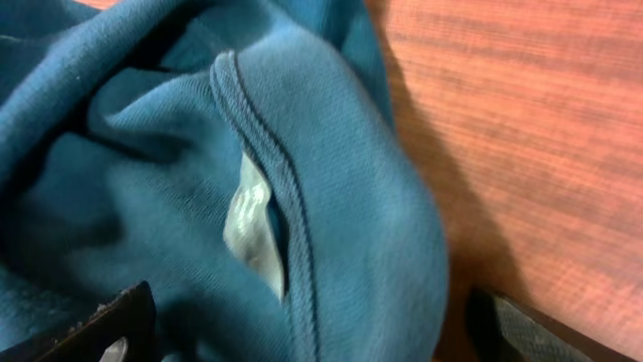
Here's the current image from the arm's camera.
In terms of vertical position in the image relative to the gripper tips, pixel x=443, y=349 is further down.
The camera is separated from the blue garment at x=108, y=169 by 13.8 centimetres.
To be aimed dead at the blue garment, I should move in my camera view up.
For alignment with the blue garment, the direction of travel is left.
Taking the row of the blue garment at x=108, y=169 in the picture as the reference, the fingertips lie below it.
